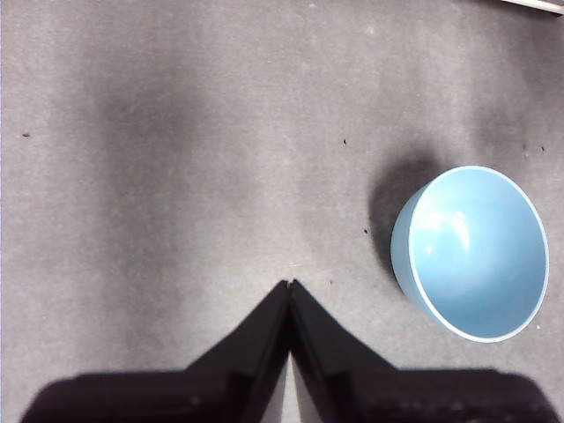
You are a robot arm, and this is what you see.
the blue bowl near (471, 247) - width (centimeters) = 12
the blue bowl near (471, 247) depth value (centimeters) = 33
